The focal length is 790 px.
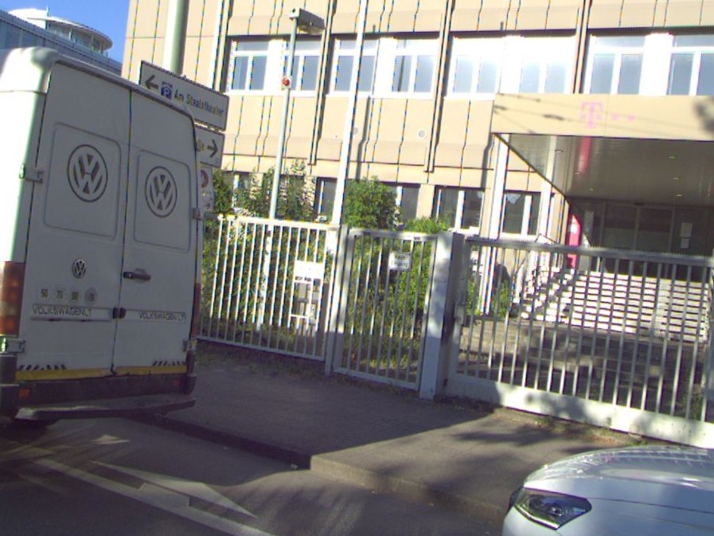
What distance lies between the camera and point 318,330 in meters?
10.8

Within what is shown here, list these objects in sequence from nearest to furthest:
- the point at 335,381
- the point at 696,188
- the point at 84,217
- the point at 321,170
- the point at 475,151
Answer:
the point at 84,217 < the point at 335,381 < the point at 696,188 < the point at 475,151 < the point at 321,170

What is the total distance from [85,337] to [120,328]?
1.09 feet

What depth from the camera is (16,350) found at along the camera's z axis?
14.3 feet

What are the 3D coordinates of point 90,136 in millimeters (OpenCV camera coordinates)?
(-1686, -794, 4883)

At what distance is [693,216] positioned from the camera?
988 inches

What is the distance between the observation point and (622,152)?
57.9 ft

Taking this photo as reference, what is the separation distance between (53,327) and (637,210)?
23828mm

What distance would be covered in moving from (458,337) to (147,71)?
508cm

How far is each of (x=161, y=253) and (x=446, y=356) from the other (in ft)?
16.5

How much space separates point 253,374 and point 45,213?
5819 mm

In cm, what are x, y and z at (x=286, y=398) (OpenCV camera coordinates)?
(-82, 143, 887)

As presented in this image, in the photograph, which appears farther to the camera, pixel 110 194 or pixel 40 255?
pixel 110 194

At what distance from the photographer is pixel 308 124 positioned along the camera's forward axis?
99.2 feet

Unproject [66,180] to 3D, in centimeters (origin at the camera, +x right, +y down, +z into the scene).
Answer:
(-176, -51, 468)

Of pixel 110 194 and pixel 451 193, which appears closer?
pixel 110 194

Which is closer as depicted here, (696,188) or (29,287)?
(29,287)

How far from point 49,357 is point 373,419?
4287mm

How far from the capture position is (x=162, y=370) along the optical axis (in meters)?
5.54

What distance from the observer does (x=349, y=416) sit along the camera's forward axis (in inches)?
327

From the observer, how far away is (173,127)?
221 inches

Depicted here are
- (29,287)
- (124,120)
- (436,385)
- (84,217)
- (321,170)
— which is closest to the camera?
(29,287)

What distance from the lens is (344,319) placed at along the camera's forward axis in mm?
10481
